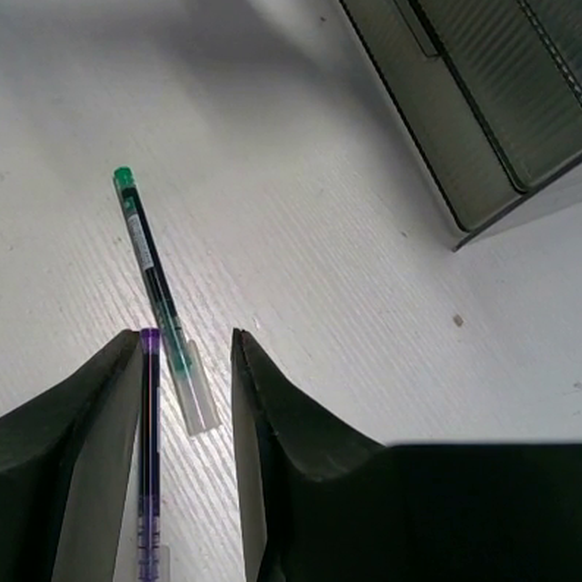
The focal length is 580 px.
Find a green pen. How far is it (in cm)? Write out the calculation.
Location: (182, 352)
Edges: (126, 167), (204, 430)
Apparent size = √((204 - 126)² + (430 - 167)²) = 274 px
True size ≈ 14.0 cm
Depth = focal length · true size / apparent size = 580 · 14.0 / 274 = 29.6 cm
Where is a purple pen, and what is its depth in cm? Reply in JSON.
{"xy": [148, 452], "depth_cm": 26.1}
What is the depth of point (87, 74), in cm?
32.7
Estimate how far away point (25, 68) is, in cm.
32.3
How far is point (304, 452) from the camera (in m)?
0.075
